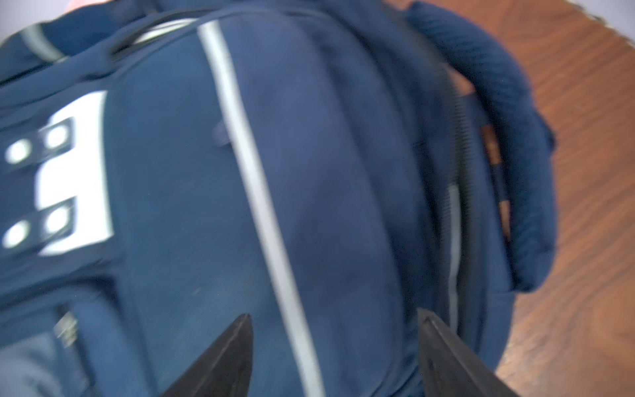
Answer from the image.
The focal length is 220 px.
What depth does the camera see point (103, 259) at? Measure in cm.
Depth: 13.7 centimeters.

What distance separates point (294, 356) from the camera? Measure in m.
0.122 meters from the camera.

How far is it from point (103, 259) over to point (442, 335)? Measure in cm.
About 18.5 centimeters, straight-line.

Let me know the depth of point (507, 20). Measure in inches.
Looks like 6.6 inches.

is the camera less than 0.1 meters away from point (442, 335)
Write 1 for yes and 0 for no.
1

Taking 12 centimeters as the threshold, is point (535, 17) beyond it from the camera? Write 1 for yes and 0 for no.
1

